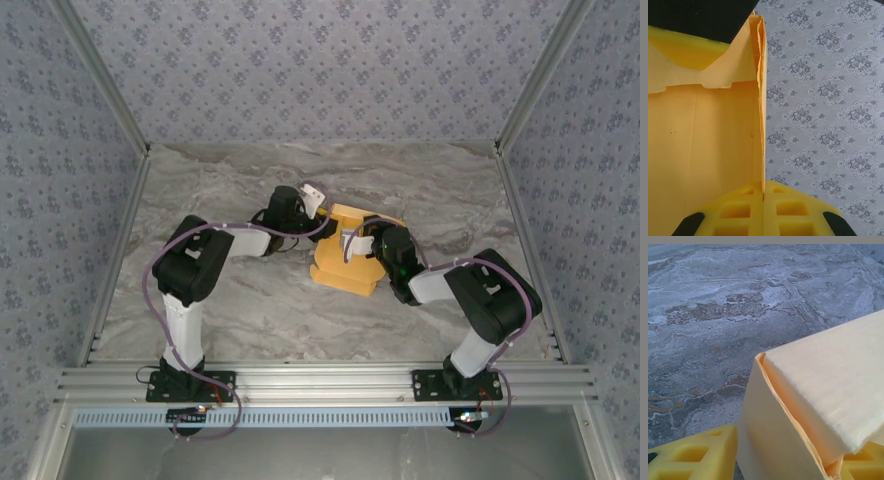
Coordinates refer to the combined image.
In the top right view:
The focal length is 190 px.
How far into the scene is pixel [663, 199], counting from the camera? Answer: 122 mm or so.
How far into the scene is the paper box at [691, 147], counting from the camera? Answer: 128 mm or so.
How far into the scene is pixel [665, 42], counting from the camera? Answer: 74 mm or so.
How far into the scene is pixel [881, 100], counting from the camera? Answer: 428 mm or so.
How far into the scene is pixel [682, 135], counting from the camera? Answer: 129 mm or so.
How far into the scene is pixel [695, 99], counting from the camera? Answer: 133 mm or so.
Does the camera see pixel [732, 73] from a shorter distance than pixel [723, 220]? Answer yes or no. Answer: No
